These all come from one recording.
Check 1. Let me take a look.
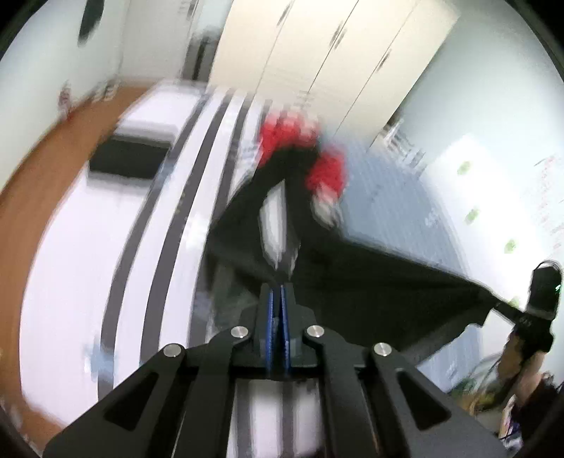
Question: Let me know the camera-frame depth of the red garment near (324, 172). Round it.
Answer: approximately 0.76 m

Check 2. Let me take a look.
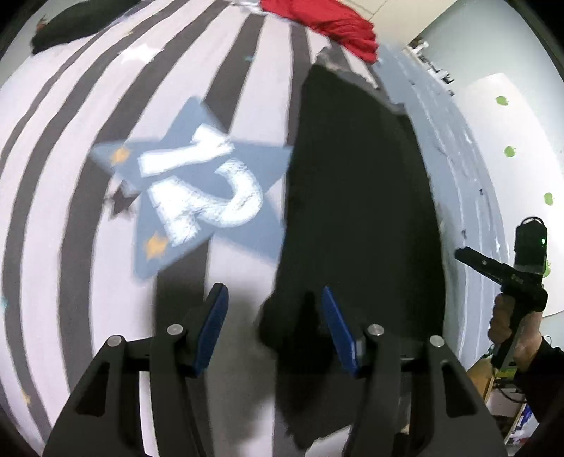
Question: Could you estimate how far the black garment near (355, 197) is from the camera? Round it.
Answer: approximately 0.21 m

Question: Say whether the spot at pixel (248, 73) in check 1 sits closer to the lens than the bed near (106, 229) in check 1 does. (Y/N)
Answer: N

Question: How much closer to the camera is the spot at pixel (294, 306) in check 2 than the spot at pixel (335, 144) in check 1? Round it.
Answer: 0.93 m

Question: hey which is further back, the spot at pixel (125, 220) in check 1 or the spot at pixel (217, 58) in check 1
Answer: the spot at pixel (217, 58) in check 1

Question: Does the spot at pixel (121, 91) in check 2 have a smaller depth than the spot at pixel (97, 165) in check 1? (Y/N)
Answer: Y

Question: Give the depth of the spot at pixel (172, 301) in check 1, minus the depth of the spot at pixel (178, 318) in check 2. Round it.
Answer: 0.29 m

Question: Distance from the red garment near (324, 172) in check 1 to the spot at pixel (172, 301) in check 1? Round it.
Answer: approximately 0.65 m

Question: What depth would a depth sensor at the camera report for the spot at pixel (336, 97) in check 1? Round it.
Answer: approximately 1.44 m

